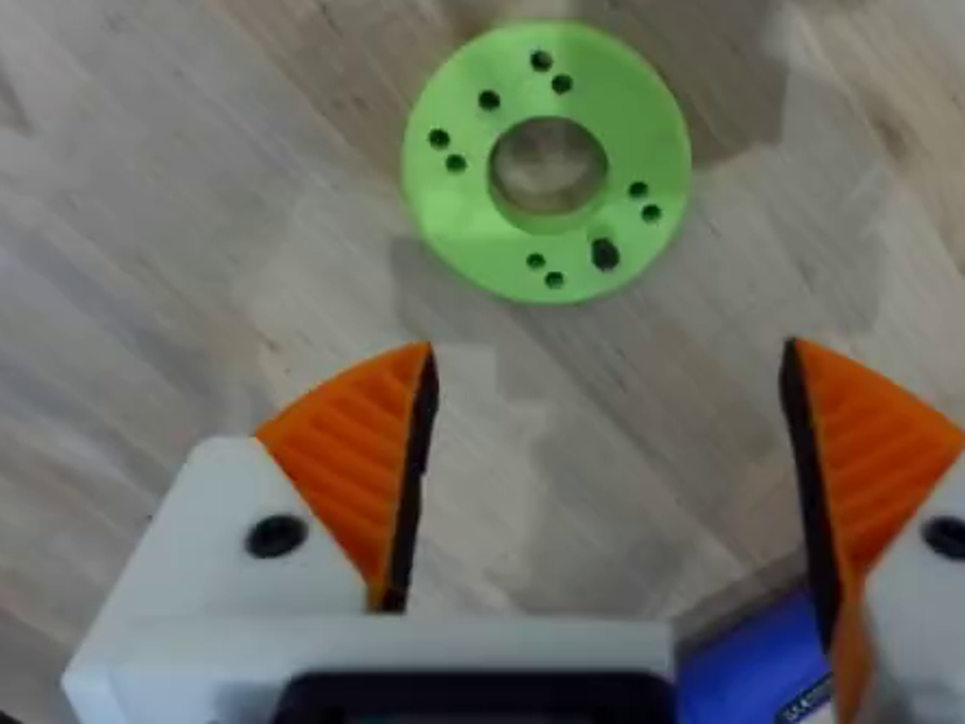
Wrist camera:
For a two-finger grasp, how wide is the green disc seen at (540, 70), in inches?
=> 3 in.
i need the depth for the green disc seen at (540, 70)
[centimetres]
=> 23 cm.
